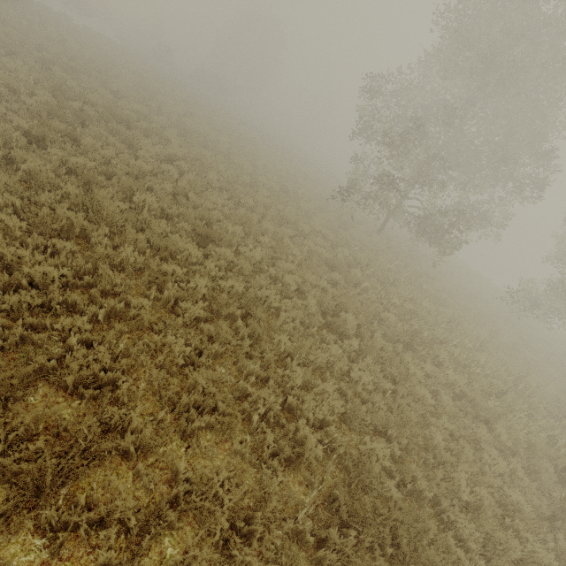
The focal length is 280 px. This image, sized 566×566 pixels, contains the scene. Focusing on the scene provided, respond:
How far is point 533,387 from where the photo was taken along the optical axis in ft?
34.8

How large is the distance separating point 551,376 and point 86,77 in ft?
94.8

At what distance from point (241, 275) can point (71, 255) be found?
3.66 metres

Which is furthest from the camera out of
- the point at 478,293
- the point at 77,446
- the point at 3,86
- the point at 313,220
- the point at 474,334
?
the point at 478,293

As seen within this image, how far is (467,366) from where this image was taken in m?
9.94

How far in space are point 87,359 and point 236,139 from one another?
76.1ft

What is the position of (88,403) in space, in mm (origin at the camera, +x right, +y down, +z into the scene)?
(-2564, 1595, 3738)

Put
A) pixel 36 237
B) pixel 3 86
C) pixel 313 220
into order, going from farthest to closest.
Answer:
pixel 313 220 → pixel 3 86 → pixel 36 237

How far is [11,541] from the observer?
103 inches

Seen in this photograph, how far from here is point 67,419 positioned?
140 inches

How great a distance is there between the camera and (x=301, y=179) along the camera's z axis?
23.1m

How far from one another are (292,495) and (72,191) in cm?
770

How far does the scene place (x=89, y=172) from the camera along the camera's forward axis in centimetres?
709

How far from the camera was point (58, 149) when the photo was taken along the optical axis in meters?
8.17

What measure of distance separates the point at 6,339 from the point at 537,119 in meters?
21.4

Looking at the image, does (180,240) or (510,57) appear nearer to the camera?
(180,240)

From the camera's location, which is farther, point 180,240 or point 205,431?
point 180,240

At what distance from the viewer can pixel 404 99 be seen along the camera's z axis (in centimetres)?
1828

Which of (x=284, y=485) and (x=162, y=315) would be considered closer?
(x=284, y=485)

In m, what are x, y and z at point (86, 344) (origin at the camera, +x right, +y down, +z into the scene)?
(-3.01, 0.94, 4.32)

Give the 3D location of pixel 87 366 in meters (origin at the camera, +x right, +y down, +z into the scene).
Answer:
(-2.75, 1.18, 3.99)

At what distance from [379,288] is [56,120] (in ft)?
41.8
